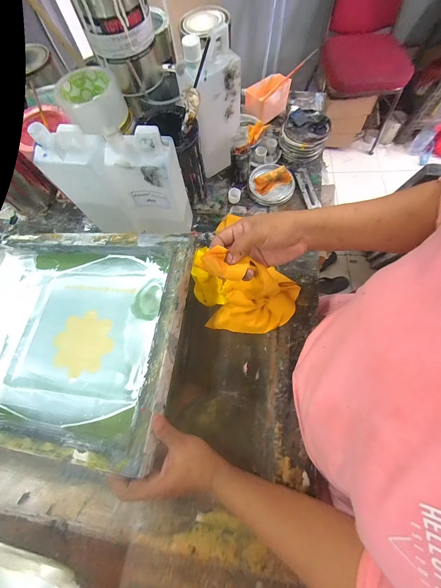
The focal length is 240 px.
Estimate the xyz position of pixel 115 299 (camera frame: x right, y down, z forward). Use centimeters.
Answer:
(-18.8, 1.0, 42.3)

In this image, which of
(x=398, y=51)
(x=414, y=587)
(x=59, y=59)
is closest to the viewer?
(x=414, y=587)

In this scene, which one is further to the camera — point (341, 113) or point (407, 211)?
point (341, 113)

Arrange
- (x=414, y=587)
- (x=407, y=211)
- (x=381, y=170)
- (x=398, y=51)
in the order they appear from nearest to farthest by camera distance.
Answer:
(x=414, y=587) < (x=407, y=211) < (x=398, y=51) < (x=381, y=170)

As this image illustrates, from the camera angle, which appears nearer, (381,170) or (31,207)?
(31,207)

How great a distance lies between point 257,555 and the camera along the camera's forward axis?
337mm

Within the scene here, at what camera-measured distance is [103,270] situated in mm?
450

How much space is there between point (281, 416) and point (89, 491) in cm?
33.3

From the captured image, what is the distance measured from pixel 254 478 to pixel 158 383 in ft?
0.638

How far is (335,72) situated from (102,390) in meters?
1.651

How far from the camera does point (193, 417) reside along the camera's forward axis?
0.516 metres

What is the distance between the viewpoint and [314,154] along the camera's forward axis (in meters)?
0.548

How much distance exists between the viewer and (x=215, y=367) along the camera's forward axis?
426 millimetres

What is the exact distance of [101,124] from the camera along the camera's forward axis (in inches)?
14.70

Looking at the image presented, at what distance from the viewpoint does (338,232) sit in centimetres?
32.1

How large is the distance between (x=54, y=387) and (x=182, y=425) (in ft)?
0.856

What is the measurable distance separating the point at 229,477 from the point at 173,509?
12.3 cm

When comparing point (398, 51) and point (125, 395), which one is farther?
point (398, 51)

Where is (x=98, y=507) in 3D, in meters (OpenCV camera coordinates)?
(-0.191, 0.335, 0.367)

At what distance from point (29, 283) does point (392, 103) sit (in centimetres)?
218.0

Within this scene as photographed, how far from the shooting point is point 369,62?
44.87 inches

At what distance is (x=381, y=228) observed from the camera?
32.2cm

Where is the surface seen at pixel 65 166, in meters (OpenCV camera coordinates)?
(-0.225, -0.185, 0.342)
